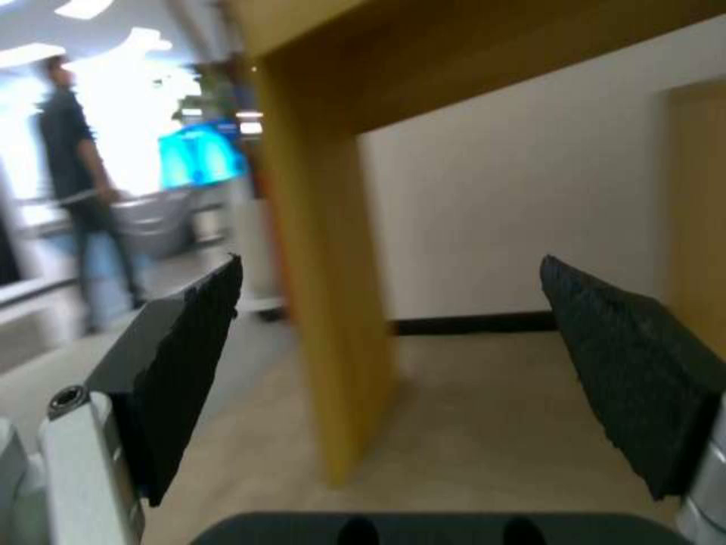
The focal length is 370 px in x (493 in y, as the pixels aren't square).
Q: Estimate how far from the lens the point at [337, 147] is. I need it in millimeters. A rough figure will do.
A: 903 mm
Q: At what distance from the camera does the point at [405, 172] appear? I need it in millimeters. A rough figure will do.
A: 1283 mm
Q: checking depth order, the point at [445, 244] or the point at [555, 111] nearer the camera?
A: the point at [555, 111]
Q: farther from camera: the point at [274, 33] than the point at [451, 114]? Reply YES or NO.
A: NO
